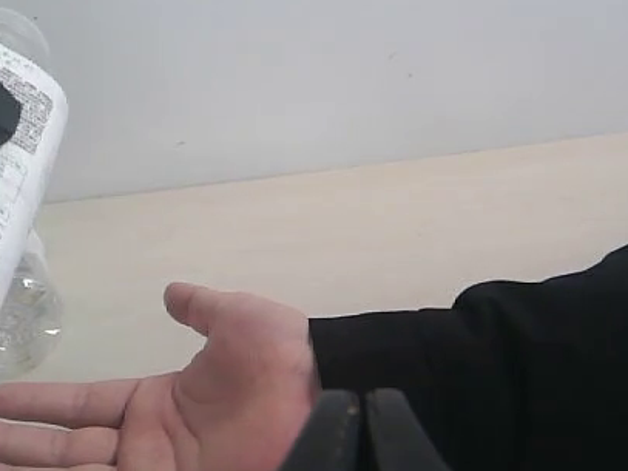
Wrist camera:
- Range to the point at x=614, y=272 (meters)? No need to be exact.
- 0.28m.
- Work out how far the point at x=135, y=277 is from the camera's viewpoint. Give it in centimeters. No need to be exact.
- It's roughly 55cm from the lens.
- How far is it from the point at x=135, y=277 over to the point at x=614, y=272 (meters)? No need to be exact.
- It's about 0.36m.
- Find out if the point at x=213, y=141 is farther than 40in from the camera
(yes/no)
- No
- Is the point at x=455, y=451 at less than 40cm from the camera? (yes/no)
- Yes
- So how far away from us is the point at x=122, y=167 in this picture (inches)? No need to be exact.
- It's roughly 26in from the lens.
